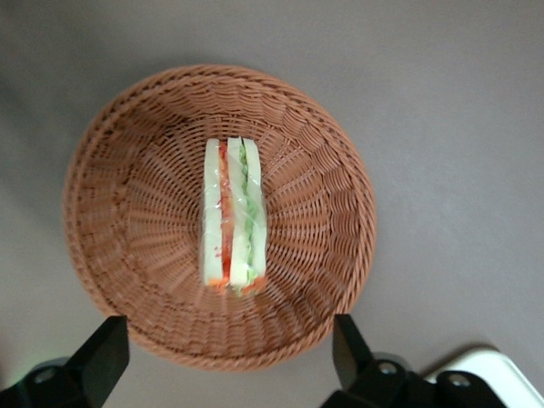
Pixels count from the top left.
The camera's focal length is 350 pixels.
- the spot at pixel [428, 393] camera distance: 0.101 metres
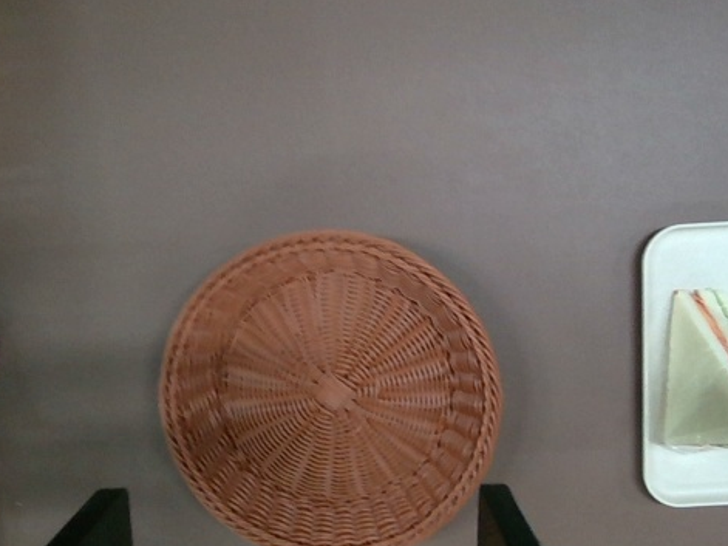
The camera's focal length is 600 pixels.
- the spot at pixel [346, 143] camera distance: 0.546 metres
